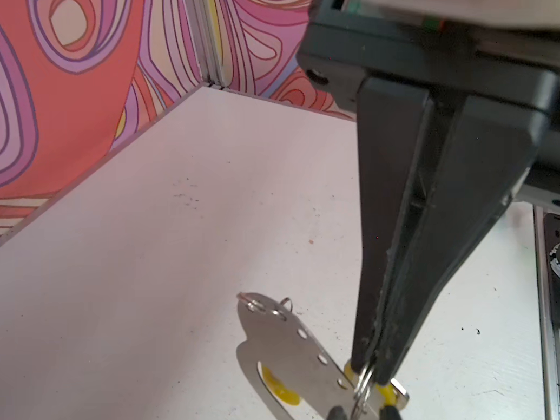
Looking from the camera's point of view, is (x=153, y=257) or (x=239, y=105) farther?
(x=239, y=105)

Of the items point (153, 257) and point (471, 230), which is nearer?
point (471, 230)

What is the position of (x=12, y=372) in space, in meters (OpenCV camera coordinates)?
(-0.270, 0.161, 0.452)

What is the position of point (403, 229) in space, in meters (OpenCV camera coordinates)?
(0.035, 0.005, 0.096)

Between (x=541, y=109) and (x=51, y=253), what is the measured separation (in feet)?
2.006

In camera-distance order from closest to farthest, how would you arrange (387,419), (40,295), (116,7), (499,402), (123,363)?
1. (387,419)
2. (499,402)
3. (123,363)
4. (40,295)
5. (116,7)

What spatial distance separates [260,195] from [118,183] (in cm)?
22.8

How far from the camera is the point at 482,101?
80mm

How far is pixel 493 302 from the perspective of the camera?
426 mm

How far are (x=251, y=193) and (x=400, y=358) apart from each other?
1.720ft

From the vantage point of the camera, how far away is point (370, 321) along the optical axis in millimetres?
100

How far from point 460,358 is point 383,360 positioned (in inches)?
14.08

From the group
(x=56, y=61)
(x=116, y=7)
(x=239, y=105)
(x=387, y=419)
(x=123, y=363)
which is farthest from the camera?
(x=239, y=105)

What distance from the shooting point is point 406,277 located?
0.094 metres

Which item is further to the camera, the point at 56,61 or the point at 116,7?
the point at 116,7

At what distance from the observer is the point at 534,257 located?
464 mm

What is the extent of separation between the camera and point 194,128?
2.489 ft

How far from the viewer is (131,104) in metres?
0.771

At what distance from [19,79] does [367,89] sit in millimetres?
645

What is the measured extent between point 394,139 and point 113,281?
0.499m

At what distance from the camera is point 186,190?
0.635 metres

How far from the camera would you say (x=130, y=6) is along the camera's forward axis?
723 mm

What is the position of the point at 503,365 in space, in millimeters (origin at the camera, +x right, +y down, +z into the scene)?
(258, 170, 370)
